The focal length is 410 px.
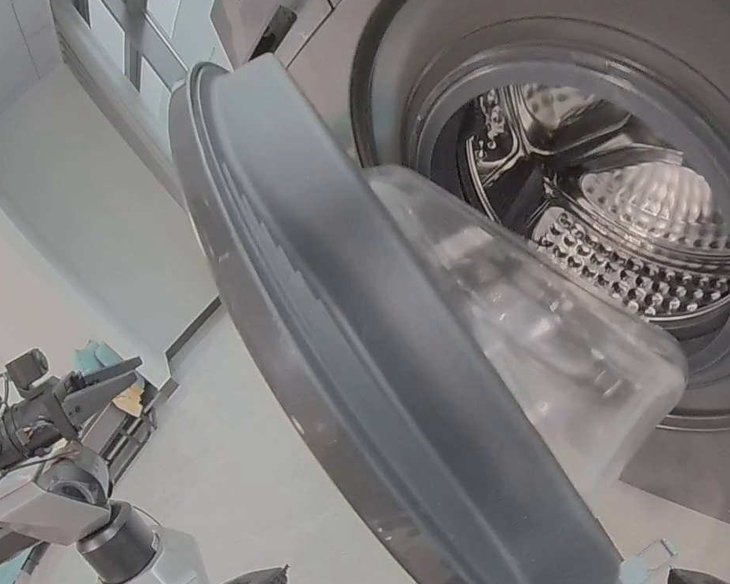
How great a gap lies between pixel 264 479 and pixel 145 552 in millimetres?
869

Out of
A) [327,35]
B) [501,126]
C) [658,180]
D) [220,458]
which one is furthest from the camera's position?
[220,458]

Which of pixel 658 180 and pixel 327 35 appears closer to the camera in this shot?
pixel 327 35

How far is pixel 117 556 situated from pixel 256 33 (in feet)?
1.844

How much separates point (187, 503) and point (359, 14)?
1.739 meters

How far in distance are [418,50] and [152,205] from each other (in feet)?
11.446

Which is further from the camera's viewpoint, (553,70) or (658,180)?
(658,180)

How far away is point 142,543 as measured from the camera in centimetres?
41.6

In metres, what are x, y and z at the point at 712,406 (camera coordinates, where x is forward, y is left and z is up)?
(0.259, -0.295, -0.090)

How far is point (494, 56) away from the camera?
0.752ft

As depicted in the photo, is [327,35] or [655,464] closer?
[327,35]

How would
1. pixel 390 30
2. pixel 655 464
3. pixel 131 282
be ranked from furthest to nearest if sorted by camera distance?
pixel 131 282 → pixel 655 464 → pixel 390 30

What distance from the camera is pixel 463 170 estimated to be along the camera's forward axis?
0.412 m

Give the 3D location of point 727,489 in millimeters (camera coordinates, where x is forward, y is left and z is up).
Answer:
(302, -397, -210)

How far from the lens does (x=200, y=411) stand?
2160 millimetres

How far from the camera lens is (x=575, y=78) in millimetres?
196

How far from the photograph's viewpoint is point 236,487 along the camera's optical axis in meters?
1.312

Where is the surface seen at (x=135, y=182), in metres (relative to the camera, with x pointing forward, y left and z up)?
(3.170, 1.828, 0.896)

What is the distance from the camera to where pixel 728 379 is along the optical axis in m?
0.230

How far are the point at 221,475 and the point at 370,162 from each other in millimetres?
1425

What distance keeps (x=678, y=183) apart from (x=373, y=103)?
1.350 ft

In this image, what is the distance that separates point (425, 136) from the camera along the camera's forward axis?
322mm

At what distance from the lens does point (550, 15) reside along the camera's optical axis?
0.187 m
